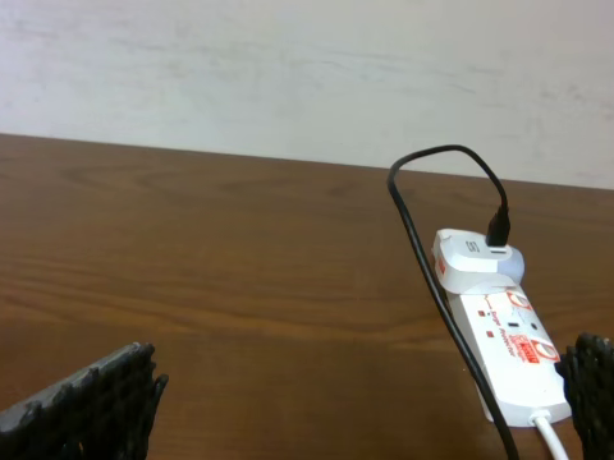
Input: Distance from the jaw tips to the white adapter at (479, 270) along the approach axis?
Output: 0.225 m.
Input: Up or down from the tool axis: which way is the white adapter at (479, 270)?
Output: Down.
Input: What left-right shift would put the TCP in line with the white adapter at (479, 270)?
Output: 0.105 m to the right.
